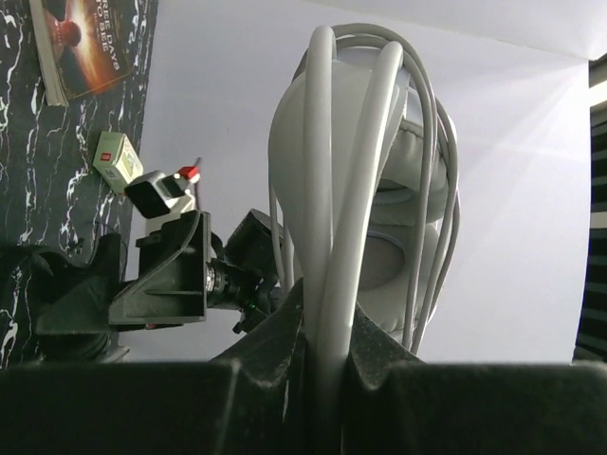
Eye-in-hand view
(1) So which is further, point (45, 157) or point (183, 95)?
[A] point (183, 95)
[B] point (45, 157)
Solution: [A] point (183, 95)
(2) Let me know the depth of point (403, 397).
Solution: 1.2 inches.
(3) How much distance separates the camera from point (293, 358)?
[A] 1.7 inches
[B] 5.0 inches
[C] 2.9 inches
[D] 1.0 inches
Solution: [C] 2.9 inches
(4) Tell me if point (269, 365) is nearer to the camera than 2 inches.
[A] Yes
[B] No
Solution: [B] No
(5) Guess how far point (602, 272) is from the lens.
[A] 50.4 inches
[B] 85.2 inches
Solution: [B] 85.2 inches
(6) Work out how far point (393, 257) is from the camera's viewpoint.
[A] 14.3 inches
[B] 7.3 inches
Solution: [B] 7.3 inches
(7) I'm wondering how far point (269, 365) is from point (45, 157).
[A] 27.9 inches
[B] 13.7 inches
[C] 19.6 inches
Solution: [C] 19.6 inches
